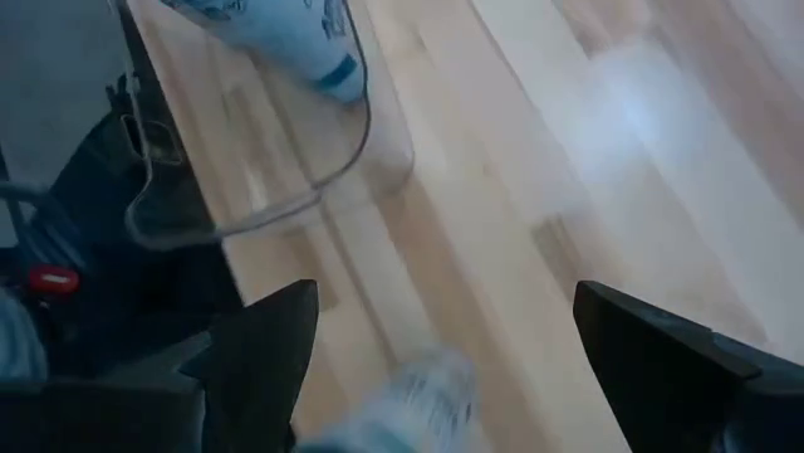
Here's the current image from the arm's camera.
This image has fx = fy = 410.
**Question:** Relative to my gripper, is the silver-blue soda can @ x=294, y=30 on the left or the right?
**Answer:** Left.

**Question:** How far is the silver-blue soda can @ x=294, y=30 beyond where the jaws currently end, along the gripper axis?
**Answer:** 0.152 m.

